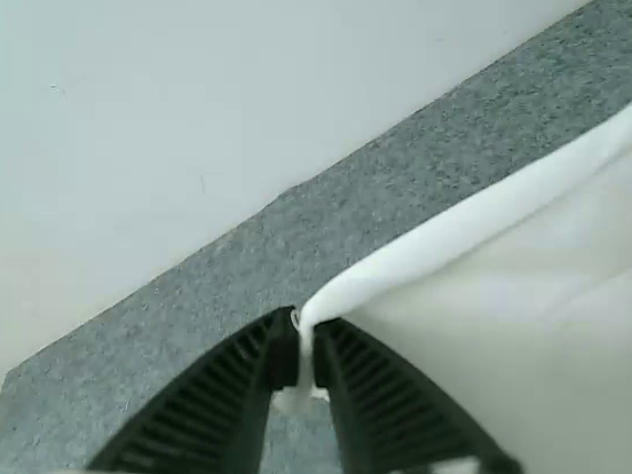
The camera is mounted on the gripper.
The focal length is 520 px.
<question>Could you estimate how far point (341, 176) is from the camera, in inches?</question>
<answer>16.9 inches</answer>
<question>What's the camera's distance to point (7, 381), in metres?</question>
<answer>0.555 metres</answer>
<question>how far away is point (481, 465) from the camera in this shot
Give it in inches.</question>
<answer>3.0 inches</answer>
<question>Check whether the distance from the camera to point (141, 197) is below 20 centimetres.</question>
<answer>No</answer>
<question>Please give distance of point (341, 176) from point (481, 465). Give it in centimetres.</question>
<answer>36.4 centimetres</answer>
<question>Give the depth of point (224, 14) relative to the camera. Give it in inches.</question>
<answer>14.1 inches</answer>
